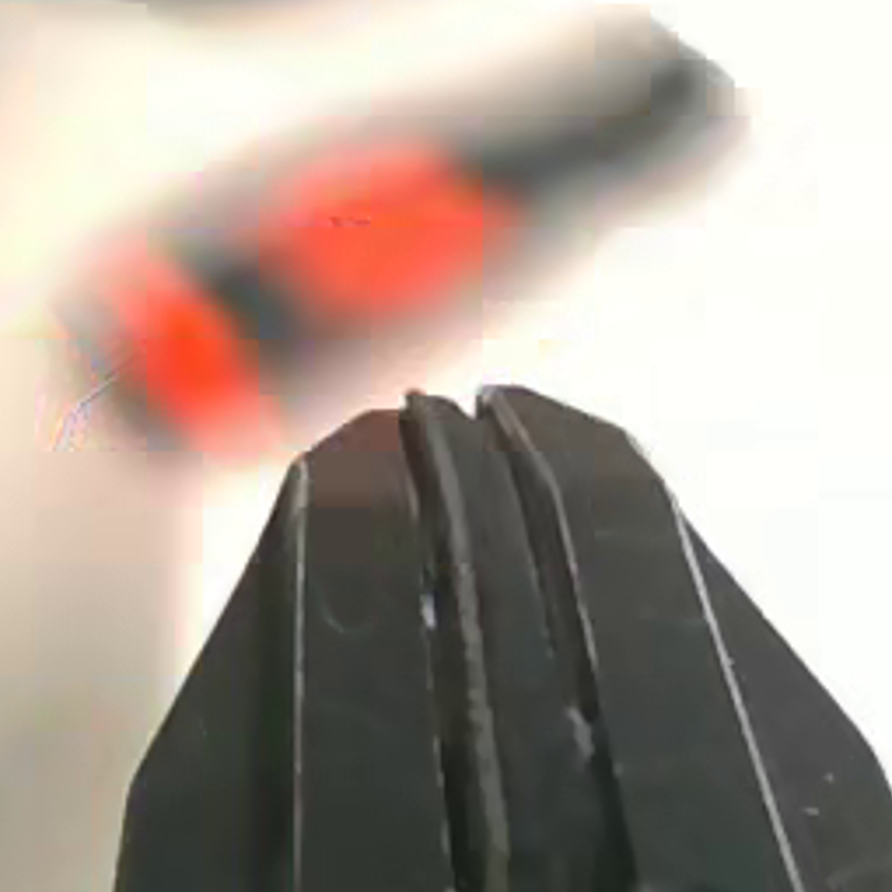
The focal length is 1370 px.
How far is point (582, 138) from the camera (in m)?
0.198
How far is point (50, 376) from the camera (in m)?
0.161
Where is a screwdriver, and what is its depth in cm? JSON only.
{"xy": [211, 320], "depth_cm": 16.8}
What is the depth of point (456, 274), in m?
0.180
